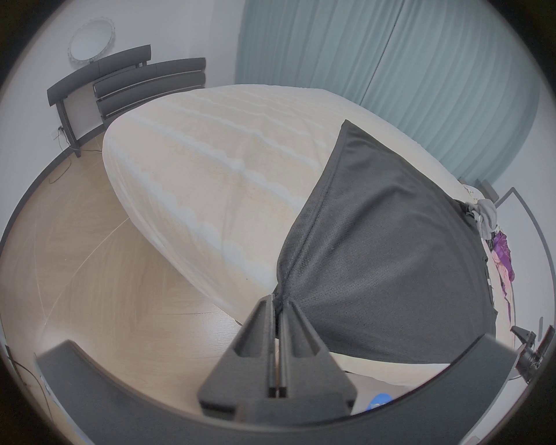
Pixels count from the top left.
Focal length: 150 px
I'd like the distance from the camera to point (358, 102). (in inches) 42.2 inches
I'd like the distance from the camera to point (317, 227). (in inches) 5.2 inches
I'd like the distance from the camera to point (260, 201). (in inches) 5.5 inches
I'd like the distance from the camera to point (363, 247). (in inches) 5.3 inches
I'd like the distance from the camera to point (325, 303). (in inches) 4.1 inches
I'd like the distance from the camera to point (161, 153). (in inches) 6.0 inches
